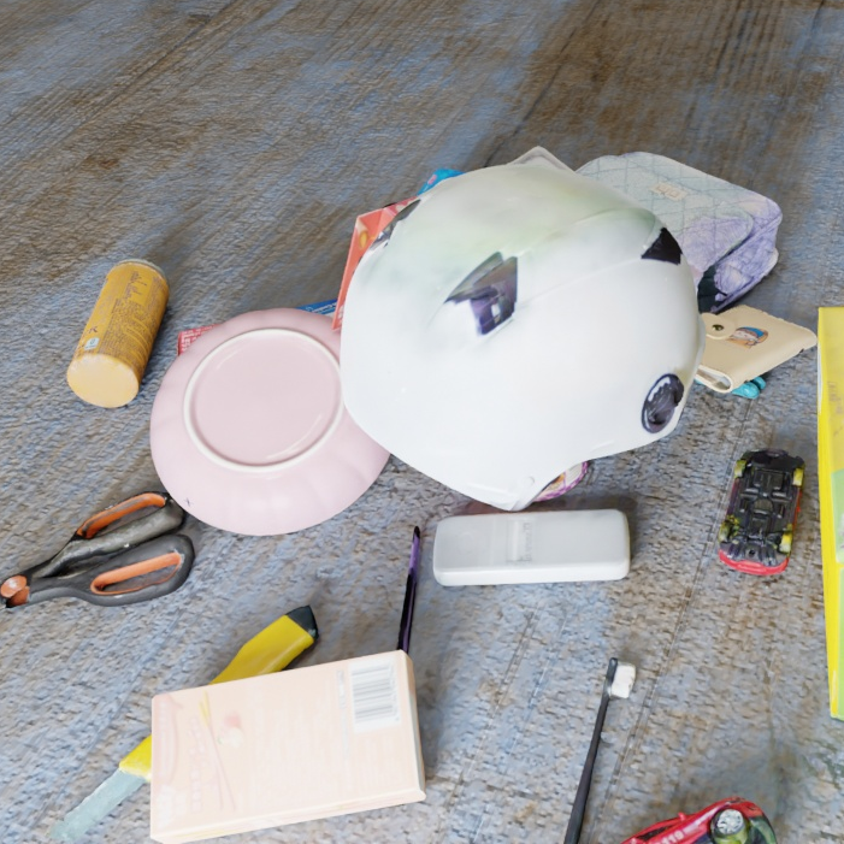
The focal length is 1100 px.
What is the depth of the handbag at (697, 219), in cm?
98.7
